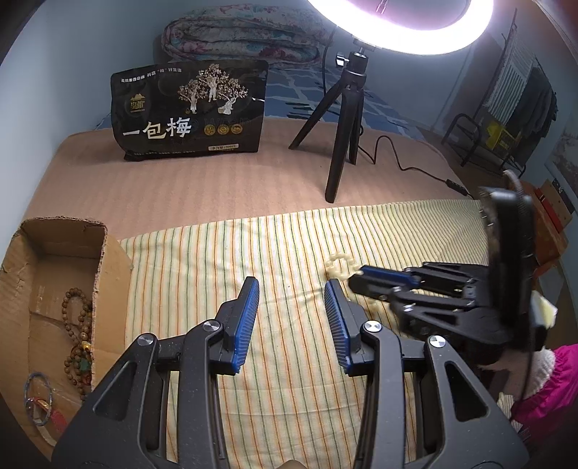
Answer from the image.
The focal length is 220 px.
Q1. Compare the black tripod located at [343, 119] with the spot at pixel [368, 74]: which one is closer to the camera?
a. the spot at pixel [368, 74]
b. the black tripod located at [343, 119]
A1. b

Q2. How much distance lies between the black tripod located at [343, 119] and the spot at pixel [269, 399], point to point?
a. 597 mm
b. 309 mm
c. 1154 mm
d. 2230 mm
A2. b

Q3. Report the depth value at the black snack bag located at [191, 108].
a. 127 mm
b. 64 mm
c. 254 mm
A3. c

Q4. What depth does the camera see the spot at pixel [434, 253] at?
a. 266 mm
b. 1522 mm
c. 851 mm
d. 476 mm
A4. a

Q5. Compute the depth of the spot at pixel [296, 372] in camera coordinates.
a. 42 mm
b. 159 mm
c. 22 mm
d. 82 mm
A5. b

